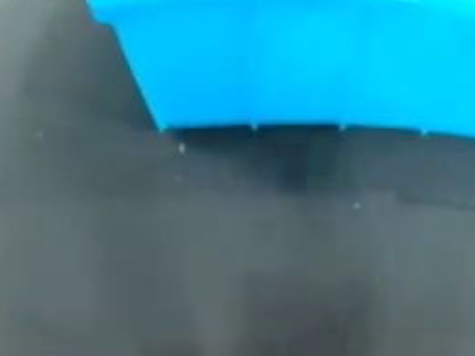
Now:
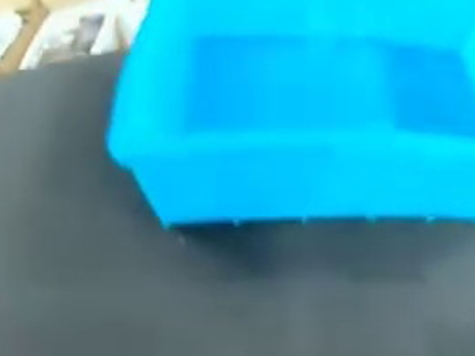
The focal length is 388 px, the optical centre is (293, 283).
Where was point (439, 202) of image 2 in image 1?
out of view
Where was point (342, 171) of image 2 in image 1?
[399, 53]
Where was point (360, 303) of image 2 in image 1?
[414, 236]
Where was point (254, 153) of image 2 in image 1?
[285, 9]
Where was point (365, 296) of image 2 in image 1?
[420, 227]
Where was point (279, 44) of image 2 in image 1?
out of view
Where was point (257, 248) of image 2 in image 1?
[280, 161]
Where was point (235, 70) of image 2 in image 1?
out of view
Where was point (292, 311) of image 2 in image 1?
[326, 241]
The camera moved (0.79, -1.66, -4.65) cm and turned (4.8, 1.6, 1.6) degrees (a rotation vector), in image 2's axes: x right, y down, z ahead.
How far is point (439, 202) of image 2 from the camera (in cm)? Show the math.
Match in image 1: out of view, so can't triangulate
Depth by eye ≈ 18.3 cm
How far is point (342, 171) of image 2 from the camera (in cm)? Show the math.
Match in image 1: (399, 53)
Lens distortion: too large to triangulate
Depth by eye ≈ 15.3 cm
